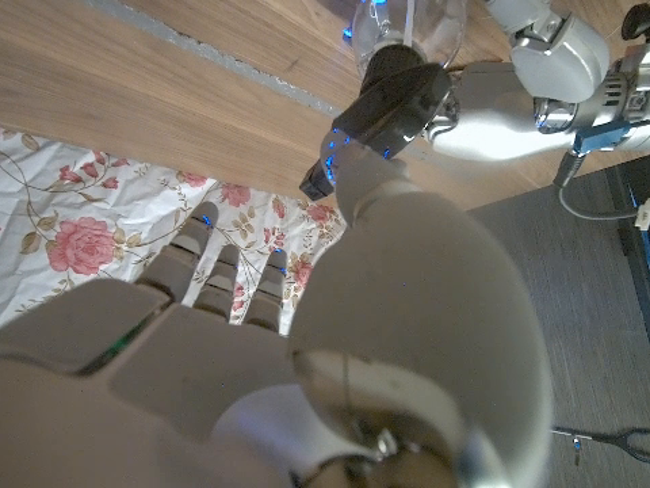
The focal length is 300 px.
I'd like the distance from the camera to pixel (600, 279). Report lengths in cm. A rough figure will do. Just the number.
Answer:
163
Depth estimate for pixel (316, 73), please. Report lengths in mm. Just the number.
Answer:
353
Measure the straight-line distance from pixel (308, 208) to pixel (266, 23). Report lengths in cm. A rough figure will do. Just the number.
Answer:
44
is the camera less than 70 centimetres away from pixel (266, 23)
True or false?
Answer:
True.
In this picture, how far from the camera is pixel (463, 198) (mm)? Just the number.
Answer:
797
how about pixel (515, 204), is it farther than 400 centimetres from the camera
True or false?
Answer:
False.
